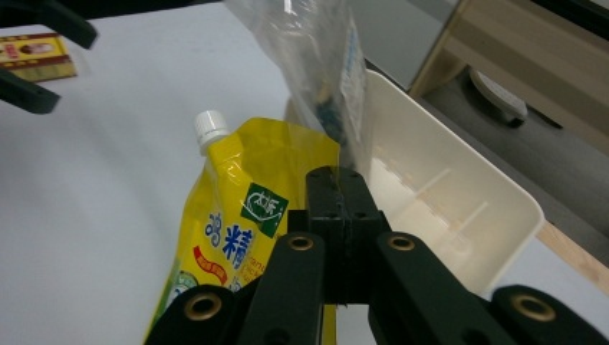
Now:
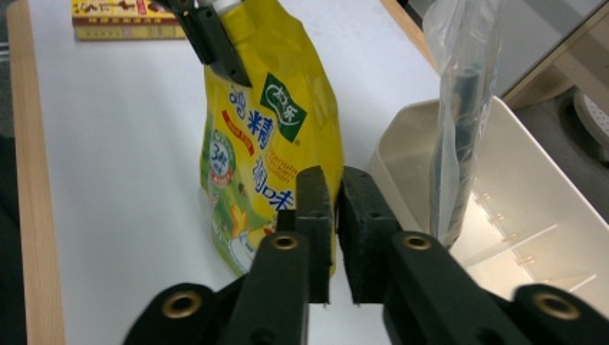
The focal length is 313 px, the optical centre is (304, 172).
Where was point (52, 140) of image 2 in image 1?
out of view
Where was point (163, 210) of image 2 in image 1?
[67, 248]
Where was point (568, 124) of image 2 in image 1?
[472, 97]
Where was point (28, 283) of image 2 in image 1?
out of view
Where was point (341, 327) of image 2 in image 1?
hidden
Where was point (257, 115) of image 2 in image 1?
moved
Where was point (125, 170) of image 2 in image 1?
[15, 217]
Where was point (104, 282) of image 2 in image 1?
out of view
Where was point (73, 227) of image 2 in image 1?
out of view
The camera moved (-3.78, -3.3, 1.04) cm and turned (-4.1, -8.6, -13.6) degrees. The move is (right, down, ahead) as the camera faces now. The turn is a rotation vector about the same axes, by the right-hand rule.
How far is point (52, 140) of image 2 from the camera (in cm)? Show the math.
In image 1: out of view, so can't triangulate
Depth ≈ 28.4 cm
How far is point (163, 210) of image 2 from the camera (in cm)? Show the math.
In image 1: (67, 248)
Lens distortion: small
With the camera's turn undone = (67, 248) rotated by (4.1, 8.6, 13.6) degrees = (128, 172)
Parallax in y = 172 - 210 = -38 px
Pixels from centre = 172 - 172 = 0 px
Depth = (focal length · move down - pixels from centre · move ahead) / parallax = (313 · (-3.3) - 0 · 1.04) / (-38) = (-1032.9 - 0) / (-38) = -1032.9 / (-38) = 27.2 cm
